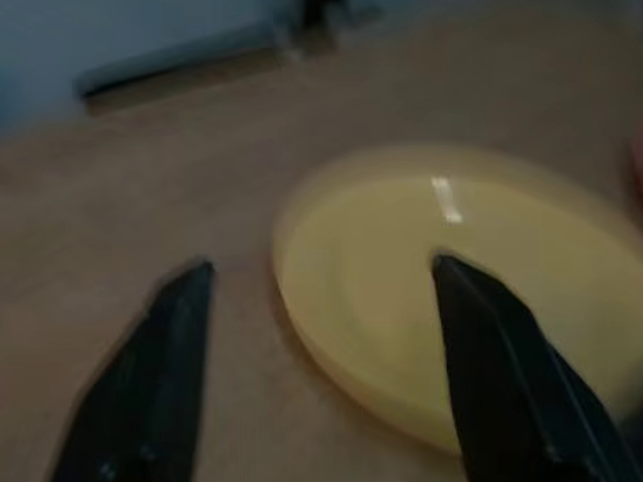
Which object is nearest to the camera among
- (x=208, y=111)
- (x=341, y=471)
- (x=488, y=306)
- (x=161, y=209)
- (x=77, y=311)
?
(x=488, y=306)

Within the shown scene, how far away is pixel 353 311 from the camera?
30.7 centimetres

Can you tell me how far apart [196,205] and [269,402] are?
0.156 meters

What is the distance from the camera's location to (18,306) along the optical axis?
0.982ft

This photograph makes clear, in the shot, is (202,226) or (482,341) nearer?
(482,341)

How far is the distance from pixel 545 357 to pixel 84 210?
1.115ft

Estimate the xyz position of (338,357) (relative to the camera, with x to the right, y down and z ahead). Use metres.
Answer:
(0.007, 0.054, 0.274)

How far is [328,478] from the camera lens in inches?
9.68

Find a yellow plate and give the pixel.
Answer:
[526,247]

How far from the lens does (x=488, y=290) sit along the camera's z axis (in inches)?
3.57

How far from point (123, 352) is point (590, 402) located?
0.196ft

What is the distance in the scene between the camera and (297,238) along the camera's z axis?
33.8 cm

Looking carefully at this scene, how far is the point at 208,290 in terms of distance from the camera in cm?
10.0

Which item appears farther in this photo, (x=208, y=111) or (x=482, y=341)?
(x=208, y=111)

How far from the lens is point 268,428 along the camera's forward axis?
0.260m

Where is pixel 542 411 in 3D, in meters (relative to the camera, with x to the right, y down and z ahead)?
(0.026, 0.020, 0.071)

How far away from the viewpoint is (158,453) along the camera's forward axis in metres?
0.067

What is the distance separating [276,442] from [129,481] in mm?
201
